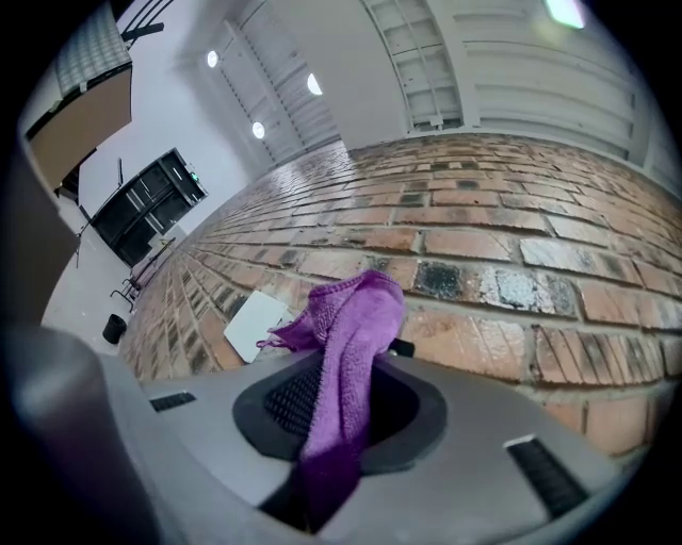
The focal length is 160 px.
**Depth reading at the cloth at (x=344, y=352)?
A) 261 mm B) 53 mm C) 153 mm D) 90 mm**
D

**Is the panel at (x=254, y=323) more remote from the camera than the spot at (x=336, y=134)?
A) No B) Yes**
A

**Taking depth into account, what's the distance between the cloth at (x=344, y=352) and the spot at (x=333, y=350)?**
7 mm

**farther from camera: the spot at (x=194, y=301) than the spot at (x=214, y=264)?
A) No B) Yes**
A

